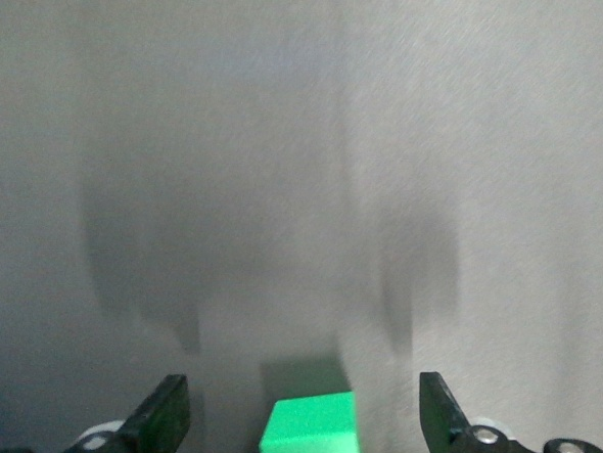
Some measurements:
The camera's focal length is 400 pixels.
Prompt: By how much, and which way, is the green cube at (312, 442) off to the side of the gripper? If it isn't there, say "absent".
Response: Probably 0.004 meters to the right.

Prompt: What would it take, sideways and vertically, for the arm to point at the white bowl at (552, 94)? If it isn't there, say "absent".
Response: absent

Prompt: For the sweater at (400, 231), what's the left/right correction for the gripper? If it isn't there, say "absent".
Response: absent

